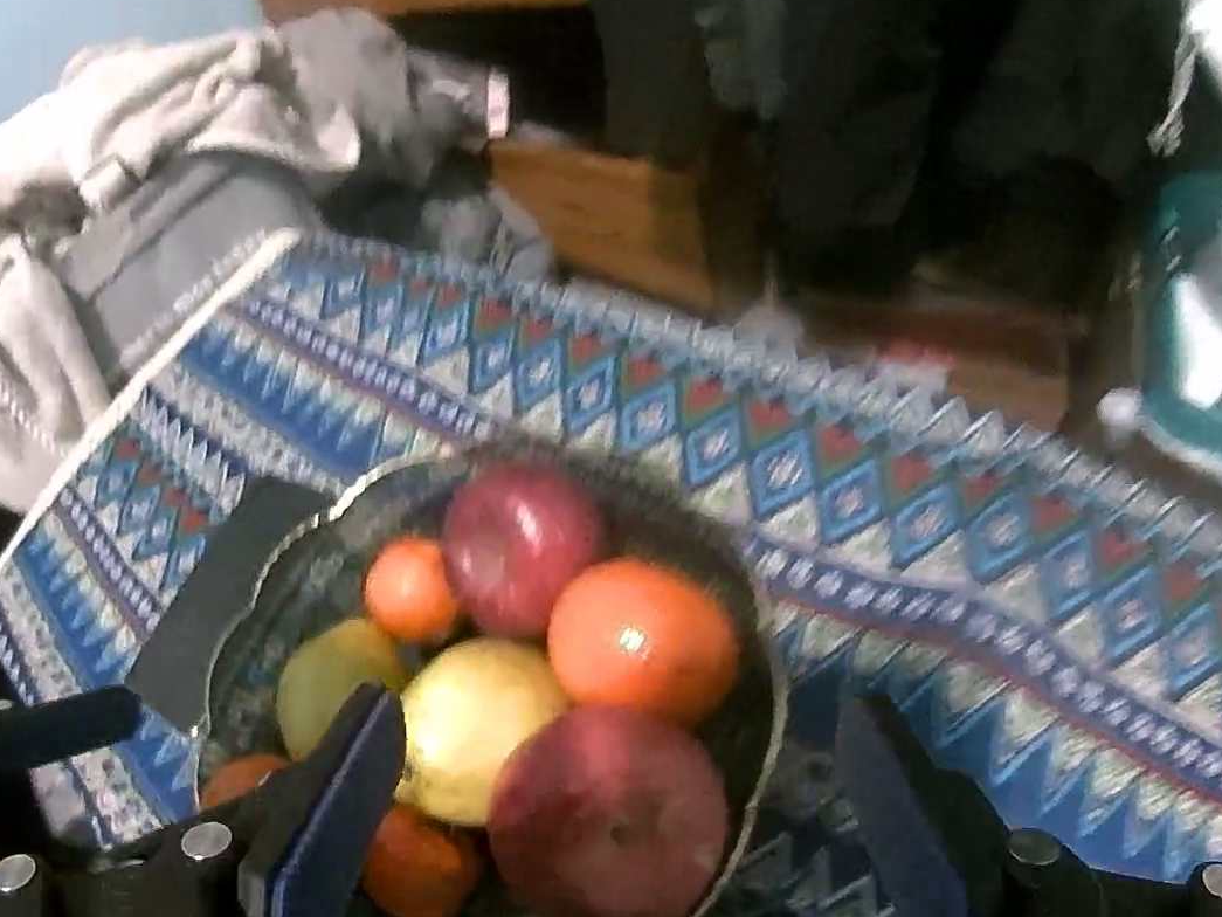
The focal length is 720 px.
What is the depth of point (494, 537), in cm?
27.3
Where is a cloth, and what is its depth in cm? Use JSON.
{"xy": [1164, 689], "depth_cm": 22.6}
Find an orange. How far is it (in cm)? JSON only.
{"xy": [637, 636], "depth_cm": 23.3}
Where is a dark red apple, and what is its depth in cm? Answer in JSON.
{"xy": [605, 827], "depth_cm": 18.4}
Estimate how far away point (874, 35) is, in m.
0.35
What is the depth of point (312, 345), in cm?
44.5
